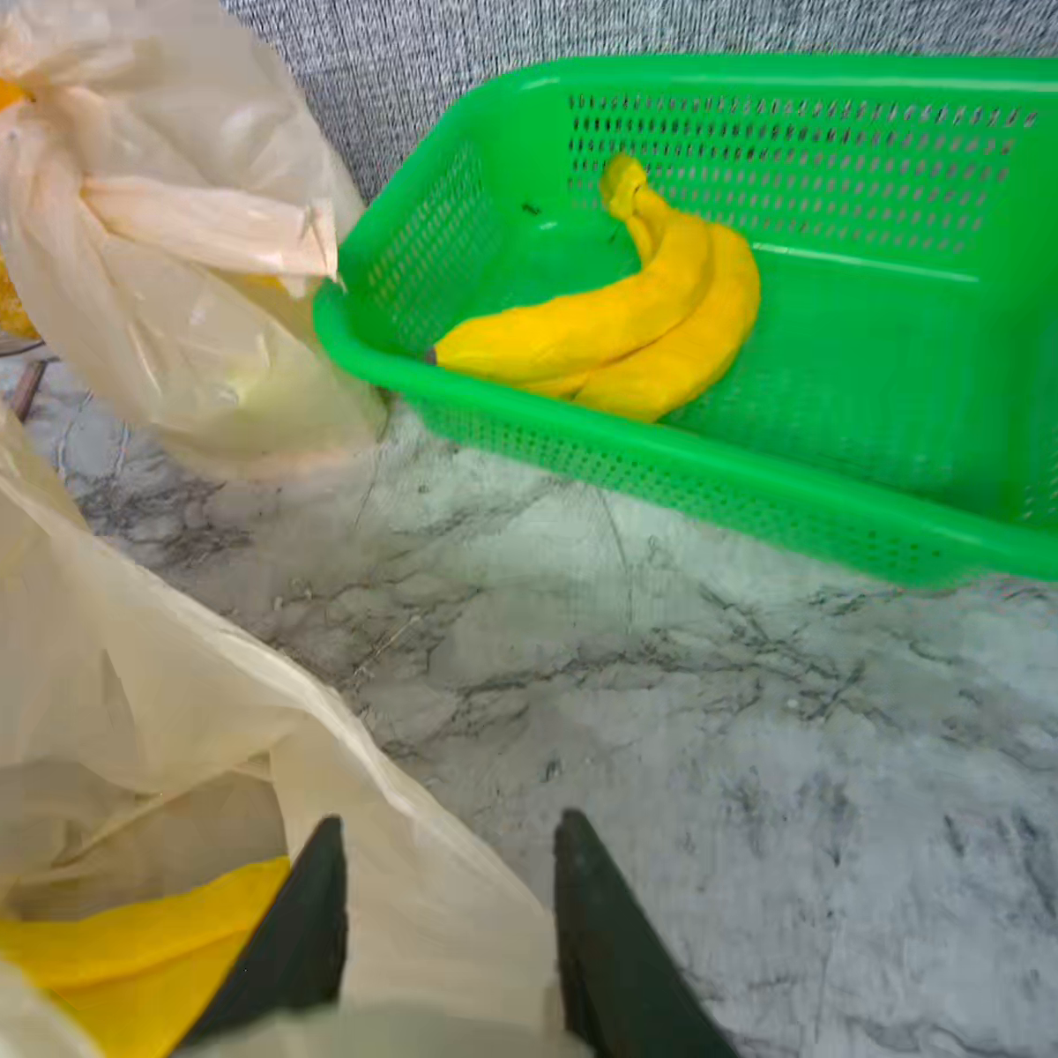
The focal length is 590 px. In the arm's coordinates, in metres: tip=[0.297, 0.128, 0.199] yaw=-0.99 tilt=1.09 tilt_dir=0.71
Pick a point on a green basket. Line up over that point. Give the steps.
Green basket: pixel (1005, 391)
Spot straight below the gripper: (557, 917)
Gap right in the image ≈ 0.256 m
Gap up in the image ≈ 0.218 m
Image right, in the arm's axes = (cos(yaw), sin(yaw)) = (cos(-0.99), sin(-0.99)) = (0.549, -0.836)
Image up, in the arm's axes = (-sin(yaw), cos(yaw)) = (0.836, 0.549)
Move = gap right × image right + gap up × image up = 0.256 × (0.549, -0.836) + 0.218 × (0.836, 0.549) = (0.323, -0.094) m
Goal = tip + move = (0.297, 0.128) + (0.323, -0.094) = (0.620, 0.034) m
Length of the move = √(0.323² + (-0.094)²) = 0.336 m
Lined up before moving (within 0.02 m)? 0.336 ≥ 0.02, so no
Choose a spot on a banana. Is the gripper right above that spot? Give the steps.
Banana: pixel (535, 343)
Spot straight below the gripper: (557, 917)
Gap right in the image ≈ 0.017 m, after correcting for the viewing angle (in raw pixels, the point is left of the landing spot)
Gap up in the image ≈ 0.222 m
Image right, in the arm's axes = (cos(yaw), sin(yaw)) = (cos(-0.99), sin(-0.99)) = (0.549, -0.836)
Image up, in the arm's axes = (-sin(yaw), cos(yaw)) = (0.836, 0.549)
Move = gap right × image right + gap up × image up = 0.017 × (0.549, -0.836) + 0.222 × (0.836, 0.549) = (0.195, 0.108) m
Goal = tip + move = (0.297, 0.128) + (0.195, 0.108) = (0.492, 0.236) m
Length of the move = √(0.195² + 0.108²) = 0.223 m
Lined up (within 0.02 m)? 0.223 ≥ 0.02, so no
